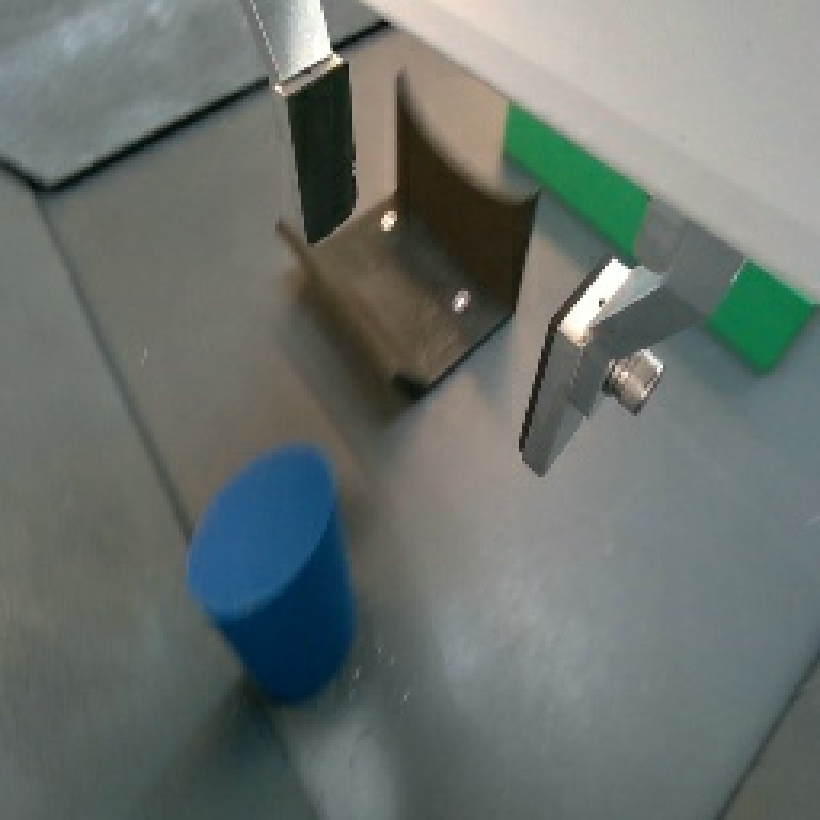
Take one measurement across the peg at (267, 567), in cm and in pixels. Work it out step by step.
Actual span ≈ 9.6 cm
Opposite edges: (251, 462), (289, 703)
Span in the image = sqrt((289 - 251)^2 + (703 - 462)^2) = 244 px
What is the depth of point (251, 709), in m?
0.22
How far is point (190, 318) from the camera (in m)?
0.33
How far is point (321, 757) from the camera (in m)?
0.22
